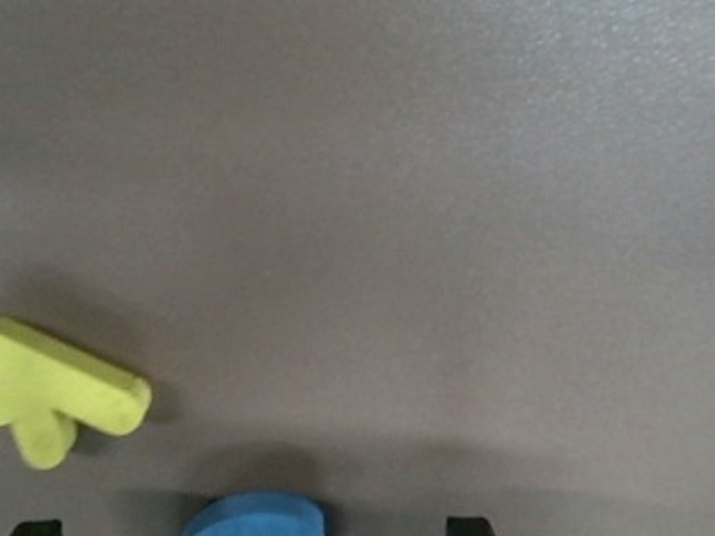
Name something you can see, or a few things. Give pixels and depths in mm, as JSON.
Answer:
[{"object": "yellow letter", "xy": [37, 392], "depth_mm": 151}]

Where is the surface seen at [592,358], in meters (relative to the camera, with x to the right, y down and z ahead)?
(0.041, 0.016, 0.159)

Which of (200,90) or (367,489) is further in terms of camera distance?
(367,489)

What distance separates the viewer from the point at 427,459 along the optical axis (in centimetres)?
16.4

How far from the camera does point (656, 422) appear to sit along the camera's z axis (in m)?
0.16

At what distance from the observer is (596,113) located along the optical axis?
14.7 cm

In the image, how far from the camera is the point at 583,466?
0.17m

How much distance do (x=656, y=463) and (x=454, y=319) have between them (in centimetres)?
4.7

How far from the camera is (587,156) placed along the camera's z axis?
0.15 m

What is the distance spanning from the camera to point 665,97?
0.479ft

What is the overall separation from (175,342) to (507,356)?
5.9cm

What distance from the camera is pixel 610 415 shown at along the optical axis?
0.531 feet

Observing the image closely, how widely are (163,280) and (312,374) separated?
31mm

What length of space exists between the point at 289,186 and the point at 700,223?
69 mm

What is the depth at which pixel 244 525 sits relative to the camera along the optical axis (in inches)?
6.29

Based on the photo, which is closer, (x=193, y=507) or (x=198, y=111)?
(x=198, y=111)

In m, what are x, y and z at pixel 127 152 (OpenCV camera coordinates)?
(-0.039, -0.019, 0.147)
